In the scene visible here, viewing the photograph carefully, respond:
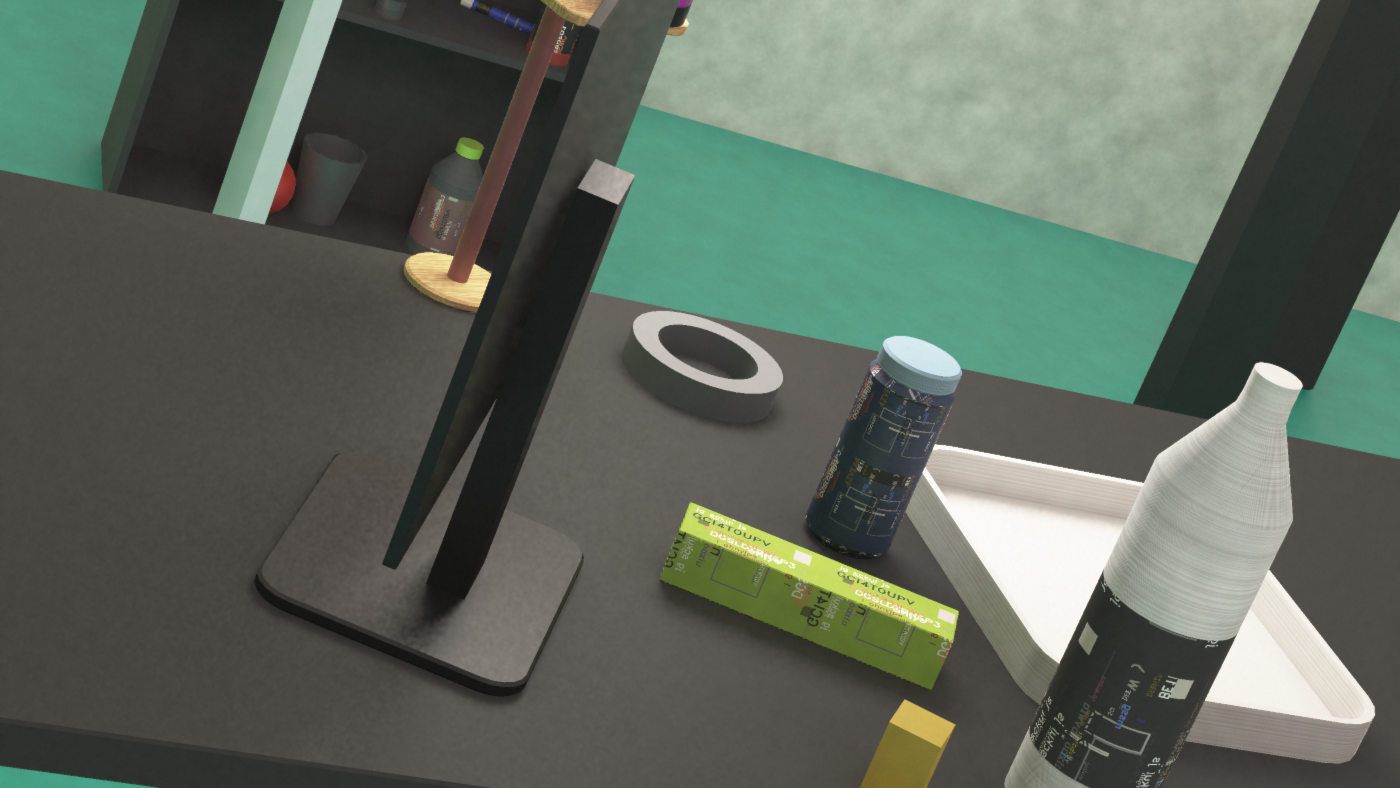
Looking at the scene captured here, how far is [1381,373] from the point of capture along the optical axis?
5224 millimetres

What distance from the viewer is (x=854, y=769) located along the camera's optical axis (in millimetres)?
2205

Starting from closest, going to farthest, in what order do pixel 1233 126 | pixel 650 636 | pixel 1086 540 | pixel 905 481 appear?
pixel 650 636 < pixel 905 481 < pixel 1086 540 < pixel 1233 126

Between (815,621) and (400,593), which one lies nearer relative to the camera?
(400,593)

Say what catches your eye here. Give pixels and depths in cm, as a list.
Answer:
- jar [883,447]: 242.4 cm
- bottle [1168,600]: 215.4 cm

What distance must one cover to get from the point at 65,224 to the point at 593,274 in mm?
507

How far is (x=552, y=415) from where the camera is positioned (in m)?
2.492

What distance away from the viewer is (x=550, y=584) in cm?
225.2

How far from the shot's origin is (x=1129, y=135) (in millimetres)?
5240

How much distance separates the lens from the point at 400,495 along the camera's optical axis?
228.5cm

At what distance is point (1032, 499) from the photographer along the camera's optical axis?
2.645 meters

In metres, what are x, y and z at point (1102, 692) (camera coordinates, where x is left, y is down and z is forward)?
(-0.239, 0.177, 2.185)

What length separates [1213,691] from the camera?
2476 millimetres

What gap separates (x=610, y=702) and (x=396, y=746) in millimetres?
175

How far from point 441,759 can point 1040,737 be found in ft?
1.286

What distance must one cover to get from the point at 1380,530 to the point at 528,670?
3.093 feet

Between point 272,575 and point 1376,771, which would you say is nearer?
point 272,575

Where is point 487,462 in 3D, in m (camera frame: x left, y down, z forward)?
(0.125, 0.040, 2.160)
